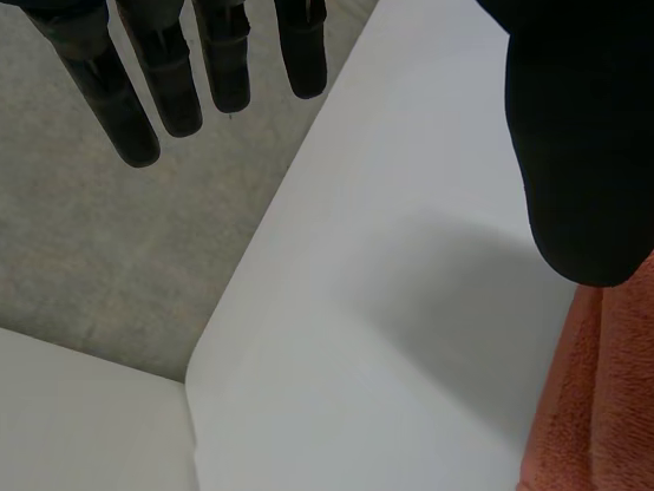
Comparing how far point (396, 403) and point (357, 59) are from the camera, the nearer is point (396, 403).
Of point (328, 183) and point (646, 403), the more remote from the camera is point (328, 183).
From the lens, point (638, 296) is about 18.5 cm away.
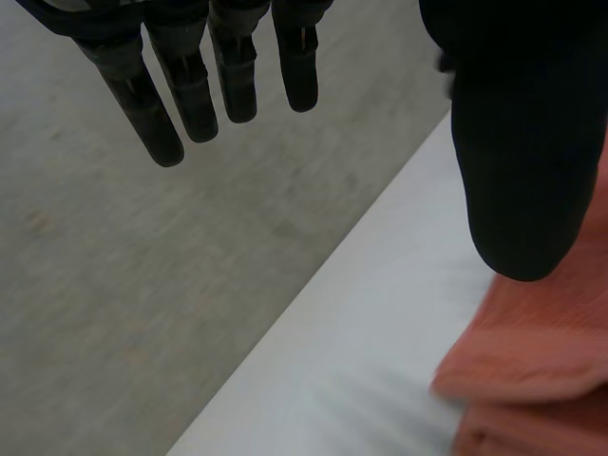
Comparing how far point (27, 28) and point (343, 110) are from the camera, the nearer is point (27, 28).
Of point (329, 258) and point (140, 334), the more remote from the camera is point (329, 258).
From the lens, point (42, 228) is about 58.2 cm away.
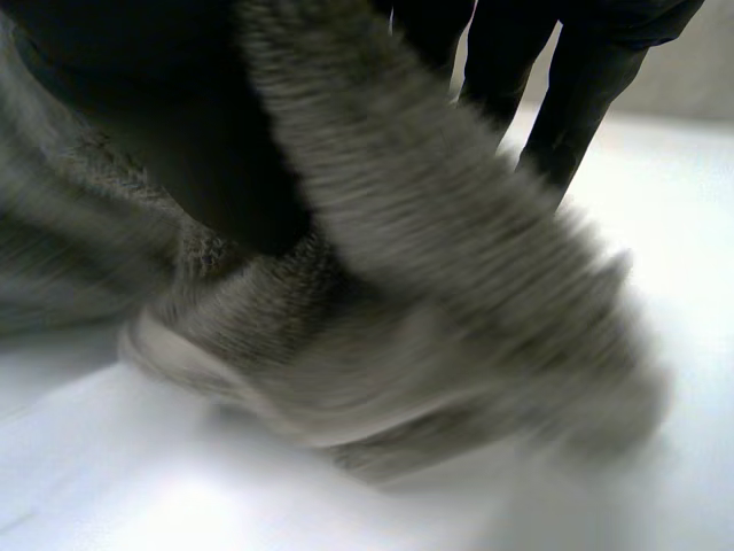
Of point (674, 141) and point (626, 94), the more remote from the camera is point (626, 94).
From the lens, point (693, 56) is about 51.1 cm away.
